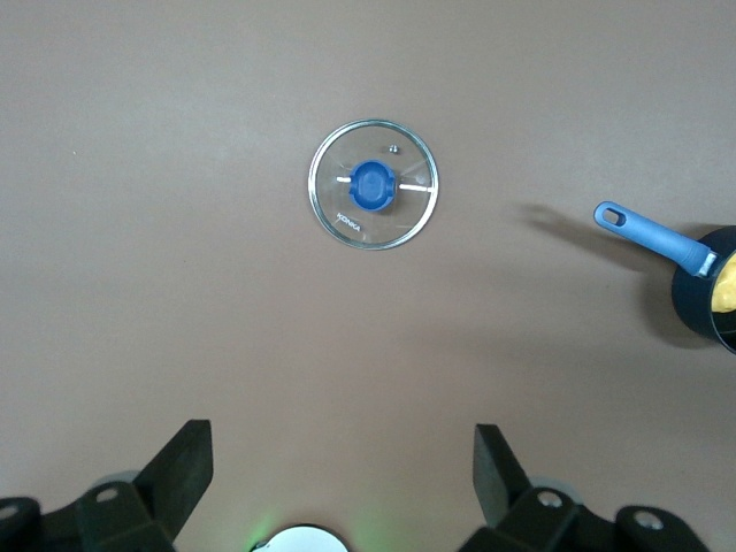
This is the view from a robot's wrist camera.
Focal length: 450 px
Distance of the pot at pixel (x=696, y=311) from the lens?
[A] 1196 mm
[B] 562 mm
[B] 562 mm
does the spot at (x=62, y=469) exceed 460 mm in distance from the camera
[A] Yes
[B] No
[A] Yes
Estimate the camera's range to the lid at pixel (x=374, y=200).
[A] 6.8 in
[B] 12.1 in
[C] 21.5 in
[C] 21.5 in
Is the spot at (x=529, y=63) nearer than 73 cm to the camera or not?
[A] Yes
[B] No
[A] Yes
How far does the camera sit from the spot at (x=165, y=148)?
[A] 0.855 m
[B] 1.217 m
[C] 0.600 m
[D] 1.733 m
[C] 0.600 m
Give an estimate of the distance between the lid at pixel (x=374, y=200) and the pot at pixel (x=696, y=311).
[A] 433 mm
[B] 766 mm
[A] 433 mm
